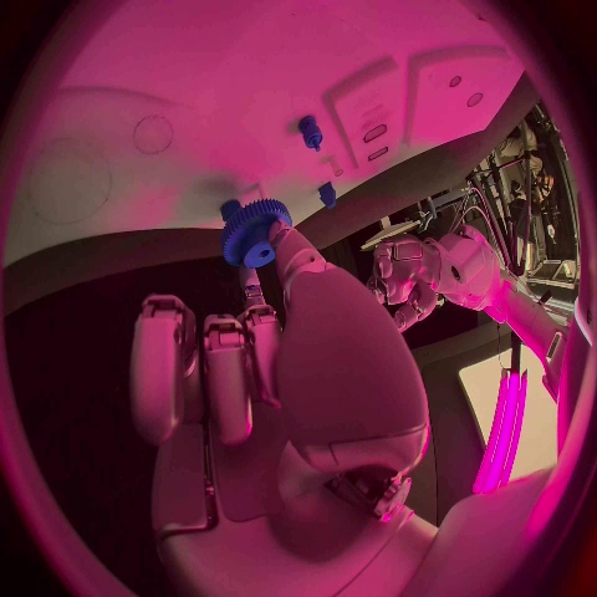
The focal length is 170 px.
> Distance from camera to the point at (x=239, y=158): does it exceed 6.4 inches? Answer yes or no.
no
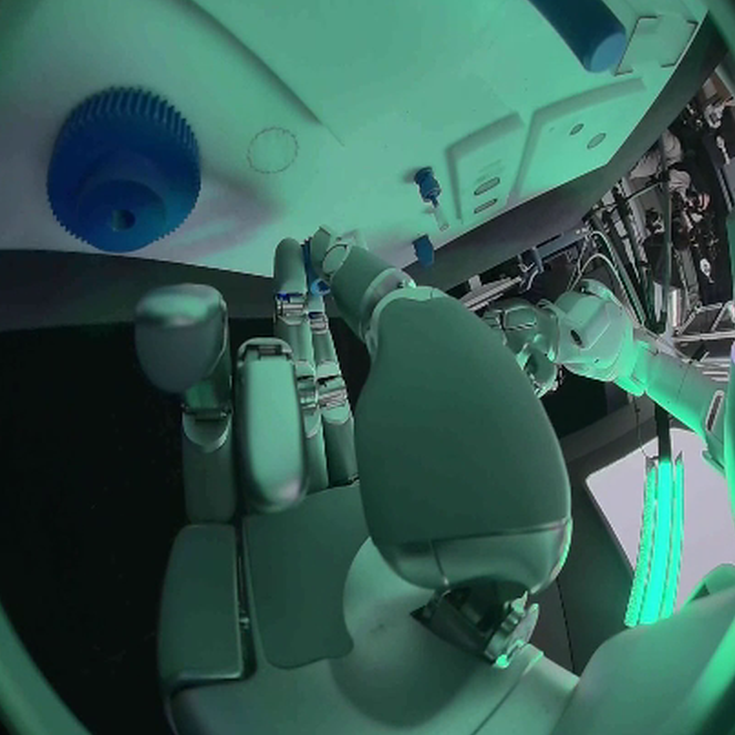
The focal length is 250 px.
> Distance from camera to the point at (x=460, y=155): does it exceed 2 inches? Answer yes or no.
yes
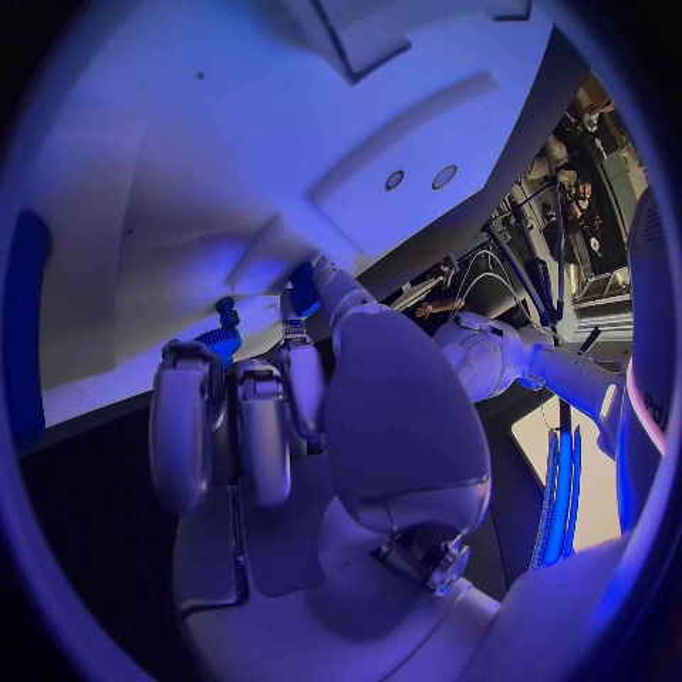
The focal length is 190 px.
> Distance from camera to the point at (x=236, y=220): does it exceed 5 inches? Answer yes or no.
no
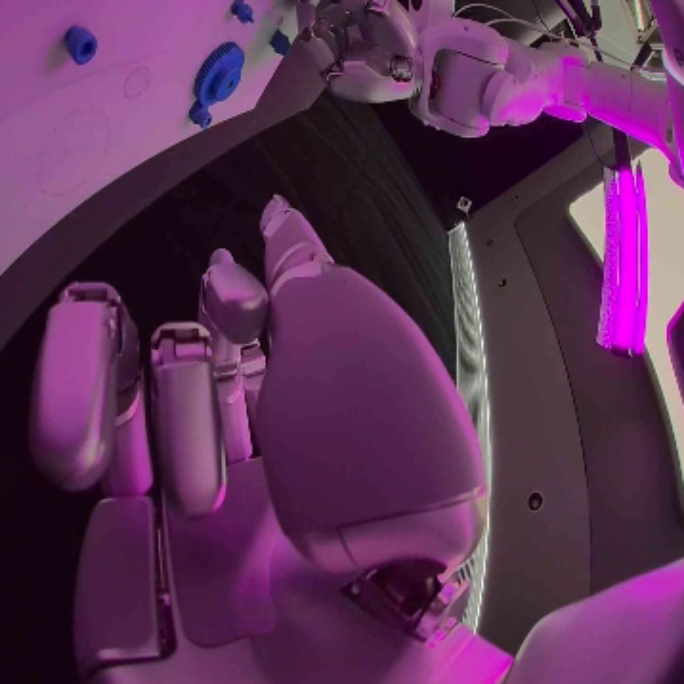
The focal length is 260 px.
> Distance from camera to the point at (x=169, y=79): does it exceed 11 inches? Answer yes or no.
no
